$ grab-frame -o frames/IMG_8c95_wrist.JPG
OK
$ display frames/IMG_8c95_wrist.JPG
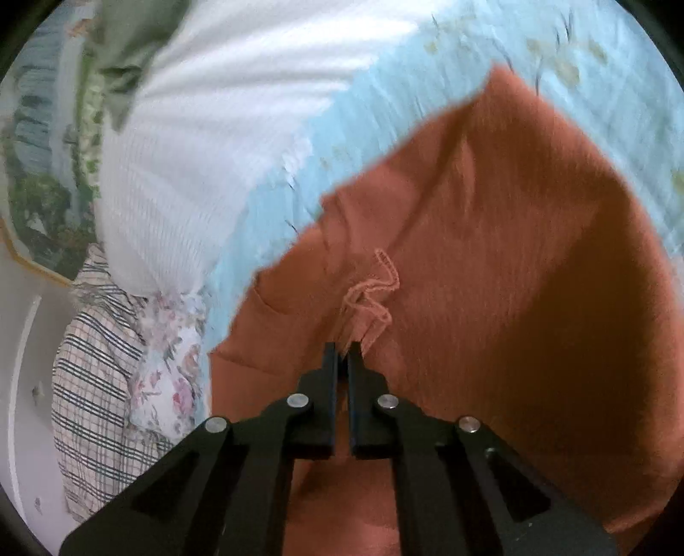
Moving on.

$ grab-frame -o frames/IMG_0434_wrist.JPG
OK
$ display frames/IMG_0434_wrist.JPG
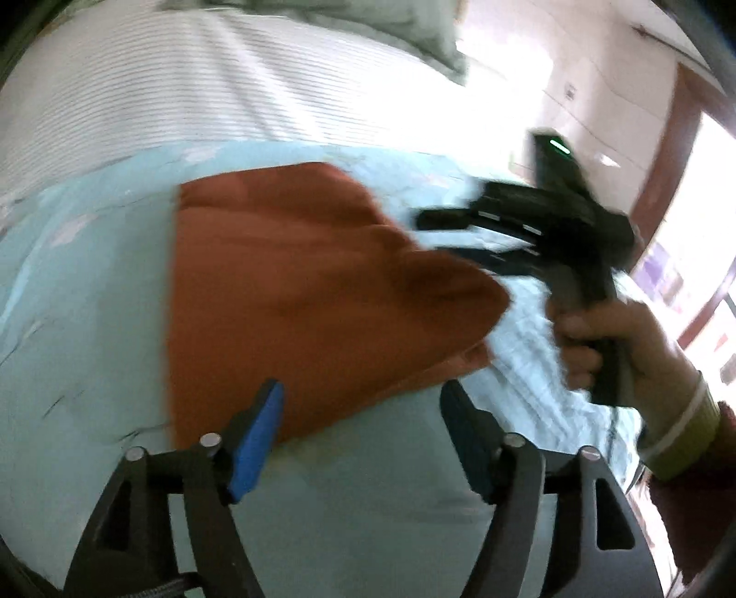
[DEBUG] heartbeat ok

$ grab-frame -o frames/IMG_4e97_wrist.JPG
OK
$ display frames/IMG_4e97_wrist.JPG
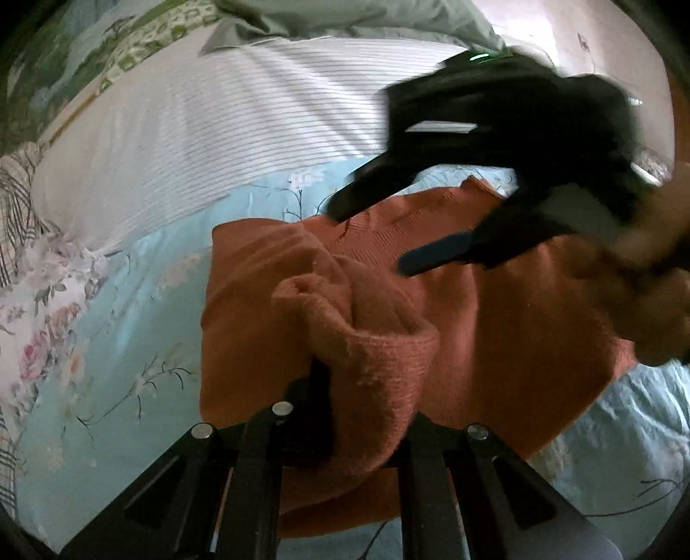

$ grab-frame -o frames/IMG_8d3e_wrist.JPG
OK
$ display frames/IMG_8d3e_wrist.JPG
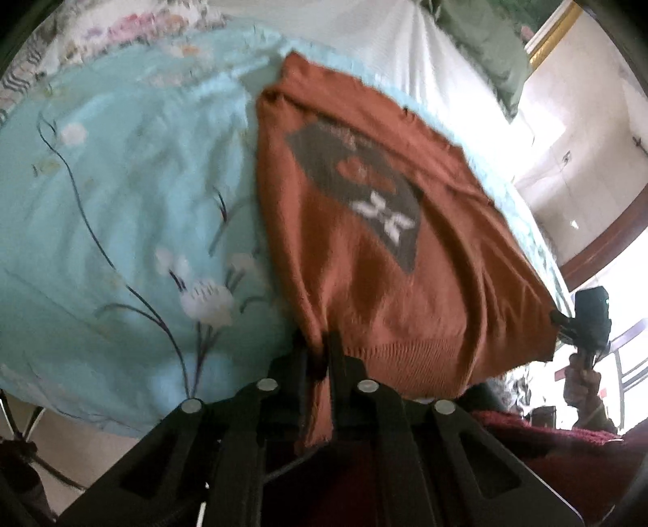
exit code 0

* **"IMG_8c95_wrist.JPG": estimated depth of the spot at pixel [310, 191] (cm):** 27.6
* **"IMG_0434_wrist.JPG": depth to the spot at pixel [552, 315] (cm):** 13.4
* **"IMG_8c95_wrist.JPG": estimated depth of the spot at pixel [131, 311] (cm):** 61.2
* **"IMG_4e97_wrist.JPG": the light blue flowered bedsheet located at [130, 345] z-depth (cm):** 23.9
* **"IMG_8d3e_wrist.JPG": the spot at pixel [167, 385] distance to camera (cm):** 9.4
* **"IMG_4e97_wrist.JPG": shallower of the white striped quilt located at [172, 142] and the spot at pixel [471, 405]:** spot at pixel [471, 405]
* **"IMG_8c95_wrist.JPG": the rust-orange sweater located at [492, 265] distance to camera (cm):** 10.3
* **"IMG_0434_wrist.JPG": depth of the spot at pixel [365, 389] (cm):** 20.2
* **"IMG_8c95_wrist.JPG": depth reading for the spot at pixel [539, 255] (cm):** 8.2
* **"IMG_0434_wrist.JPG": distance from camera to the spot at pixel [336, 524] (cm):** 14.2
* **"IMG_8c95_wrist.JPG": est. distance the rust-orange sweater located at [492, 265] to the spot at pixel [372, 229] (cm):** 9.0
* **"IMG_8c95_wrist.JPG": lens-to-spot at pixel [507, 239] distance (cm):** 9.7
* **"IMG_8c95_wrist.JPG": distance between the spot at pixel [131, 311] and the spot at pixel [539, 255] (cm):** 88.9
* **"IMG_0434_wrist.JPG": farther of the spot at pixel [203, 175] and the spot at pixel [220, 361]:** spot at pixel [203, 175]
